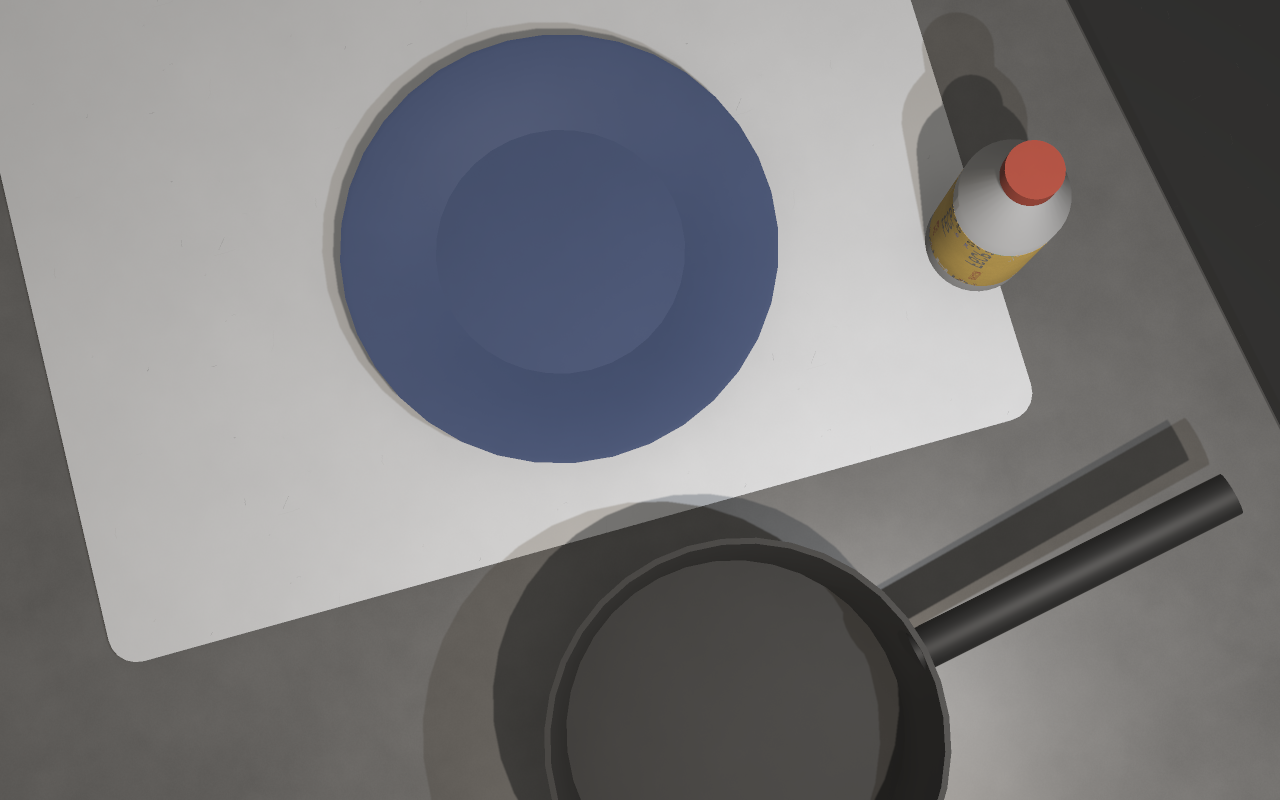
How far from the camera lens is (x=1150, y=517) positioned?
2.749ft

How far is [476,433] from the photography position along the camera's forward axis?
3.155ft

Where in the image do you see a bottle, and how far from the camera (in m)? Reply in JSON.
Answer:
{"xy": [998, 213], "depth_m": 0.868}

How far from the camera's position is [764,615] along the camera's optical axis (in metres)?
0.961

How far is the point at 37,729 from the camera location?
0.958m

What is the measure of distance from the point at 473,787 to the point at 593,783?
6.7cm

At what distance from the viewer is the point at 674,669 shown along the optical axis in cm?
95.7

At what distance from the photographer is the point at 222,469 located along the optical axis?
0.976 meters

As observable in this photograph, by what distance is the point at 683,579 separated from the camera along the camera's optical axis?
3.164 ft

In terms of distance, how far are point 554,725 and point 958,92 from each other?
0.438 m

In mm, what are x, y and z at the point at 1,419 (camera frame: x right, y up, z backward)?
(-365, -11, -982)

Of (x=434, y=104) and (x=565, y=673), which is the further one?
(x=434, y=104)

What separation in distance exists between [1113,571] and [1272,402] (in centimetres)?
105.6

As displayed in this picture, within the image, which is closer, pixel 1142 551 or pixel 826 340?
pixel 1142 551

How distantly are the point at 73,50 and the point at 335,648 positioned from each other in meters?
0.384

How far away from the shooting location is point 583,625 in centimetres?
85.1

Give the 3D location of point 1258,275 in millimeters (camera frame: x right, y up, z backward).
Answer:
(655, 132, -1819)
